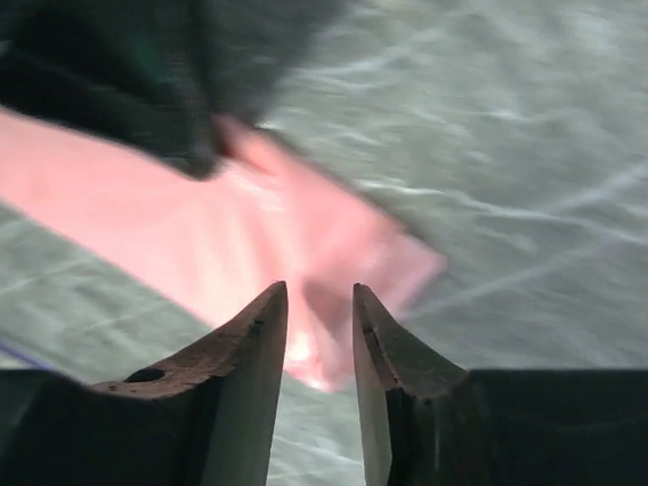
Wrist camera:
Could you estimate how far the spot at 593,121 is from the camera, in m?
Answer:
0.150 metres
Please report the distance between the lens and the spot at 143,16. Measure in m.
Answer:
0.116 metres
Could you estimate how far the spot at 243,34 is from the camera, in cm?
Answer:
16.8 centimetres
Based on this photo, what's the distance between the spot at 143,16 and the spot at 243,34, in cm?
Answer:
5.7 centimetres
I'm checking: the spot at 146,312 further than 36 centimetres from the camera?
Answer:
no
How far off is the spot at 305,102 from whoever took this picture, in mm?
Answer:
171 millimetres
